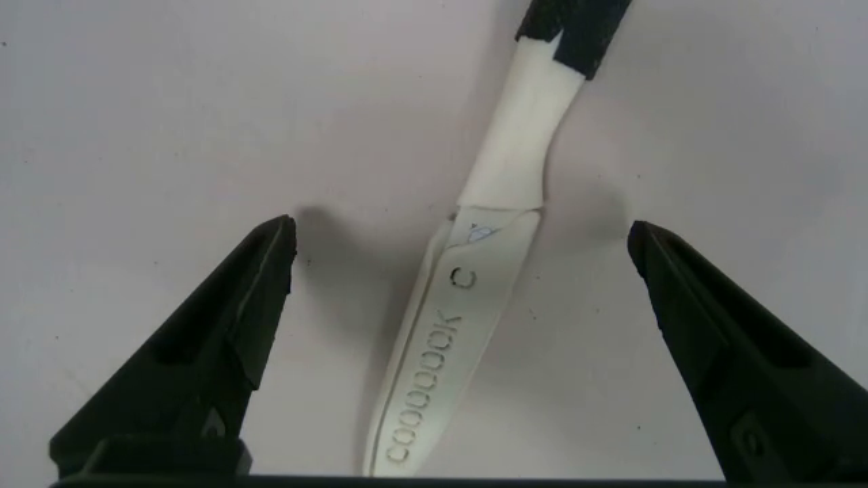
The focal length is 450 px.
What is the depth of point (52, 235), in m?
0.14
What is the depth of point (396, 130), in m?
0.14
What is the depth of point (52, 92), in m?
0.13
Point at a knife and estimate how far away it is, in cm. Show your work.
Location: (479, 290)
Opposite edges: (451, 219), (529, 250)
Size in the image = √((529 - 451)² + (250 - 219)²) = 84 px
Physical size ≈ 2.7 cm
Distance from the camera = focal length × physical size / size in the image = 450 × 2.7 / 84 = 14.5 cm
